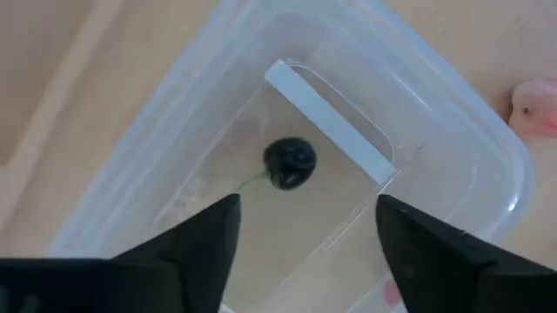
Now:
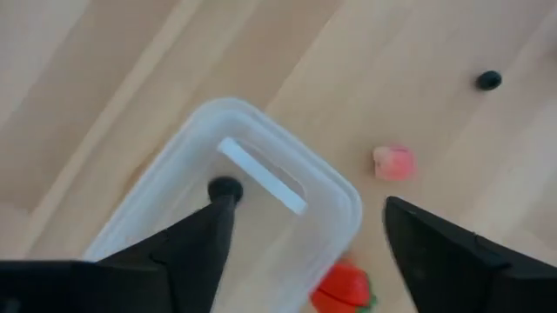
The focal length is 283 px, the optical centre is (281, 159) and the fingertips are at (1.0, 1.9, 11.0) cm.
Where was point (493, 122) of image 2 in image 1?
out of view
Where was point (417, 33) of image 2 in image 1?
out of view
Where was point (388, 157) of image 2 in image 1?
[552, 99]
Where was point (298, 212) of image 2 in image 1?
[381, 181]
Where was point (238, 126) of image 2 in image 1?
[302, 36]
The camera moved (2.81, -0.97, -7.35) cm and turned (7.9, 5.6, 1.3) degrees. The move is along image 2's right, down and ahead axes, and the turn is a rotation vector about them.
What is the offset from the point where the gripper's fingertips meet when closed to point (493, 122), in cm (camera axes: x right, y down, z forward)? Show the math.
Same point in image 1: out of view, so can't triangulate
Depth by eye ≈ 23.6 cm
Right of the camera ≈ 18.0 cm
Down from the camera ≈ -3.2 cm
Offset = (right, down, depth) - fingertips = (18.0, -3.2, 23.6) - (1.0, 1.9, 11.0) = (17.0, -5.1, 12.6) cm
Is that point where the fingertips would close? no
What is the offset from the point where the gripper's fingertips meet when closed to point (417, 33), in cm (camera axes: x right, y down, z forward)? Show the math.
Same point in image 1: out of view, so can't triangulate
Depth by eye ≈ 22.1 cm
Right of the camera ≈ 10.8 cm
Down from the camera ≈ -10.0 cm
Offset = (right, down, depth) - fingertips = (10.8, -10.0, 22.1) - (1.0, 1.9, 11.0) = (9.8, -11.9, 11.1) cm
Is that point where the fingertips would close? no
